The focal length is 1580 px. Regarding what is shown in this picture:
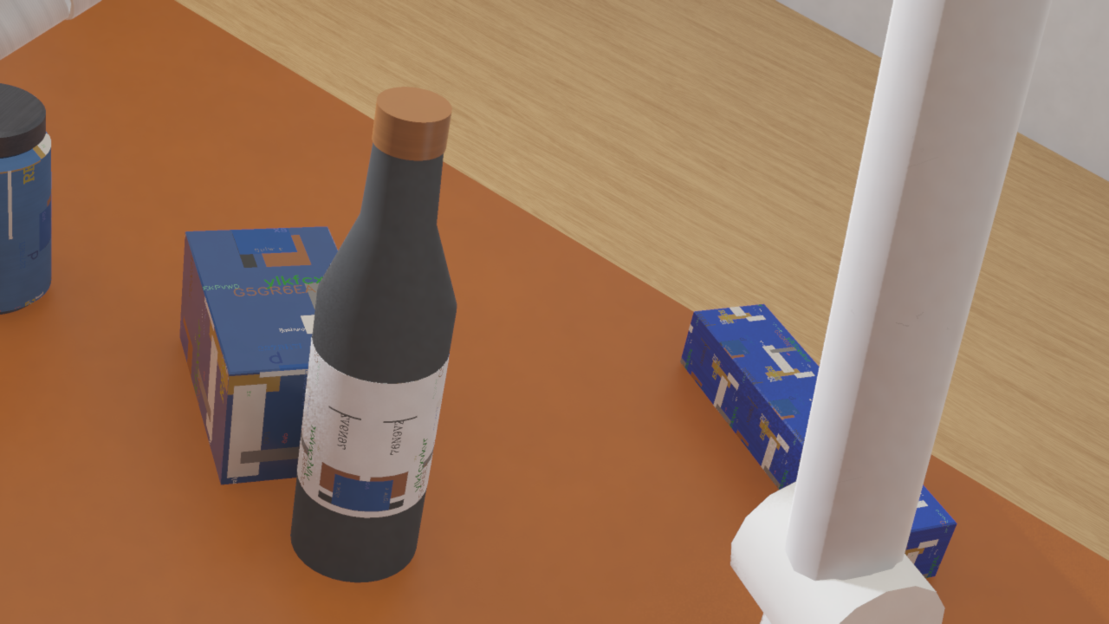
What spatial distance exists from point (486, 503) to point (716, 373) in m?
0.17

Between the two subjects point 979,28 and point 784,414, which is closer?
point 979,28

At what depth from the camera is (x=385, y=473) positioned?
2.268 feet

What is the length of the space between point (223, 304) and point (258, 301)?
1.8cm

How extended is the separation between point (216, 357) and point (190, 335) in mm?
74

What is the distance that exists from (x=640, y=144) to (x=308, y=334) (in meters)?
2.17

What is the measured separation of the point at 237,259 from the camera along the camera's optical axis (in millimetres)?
805

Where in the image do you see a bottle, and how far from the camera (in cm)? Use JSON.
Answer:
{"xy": [379, 357], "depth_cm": 65.5}

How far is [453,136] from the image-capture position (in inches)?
109.61

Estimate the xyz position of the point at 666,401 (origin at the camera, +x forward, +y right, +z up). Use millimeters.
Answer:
(885, 63, -50)

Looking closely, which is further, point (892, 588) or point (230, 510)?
point (230, 510)

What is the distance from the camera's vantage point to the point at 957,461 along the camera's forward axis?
223.7 centimetres

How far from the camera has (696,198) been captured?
2.75 m

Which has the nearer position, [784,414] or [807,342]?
[784,414]

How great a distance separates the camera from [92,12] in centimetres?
116.6

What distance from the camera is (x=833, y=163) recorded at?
2960mm

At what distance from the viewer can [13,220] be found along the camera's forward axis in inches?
31.92

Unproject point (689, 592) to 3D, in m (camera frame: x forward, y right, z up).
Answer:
(0.759, 0.065, -0.135)
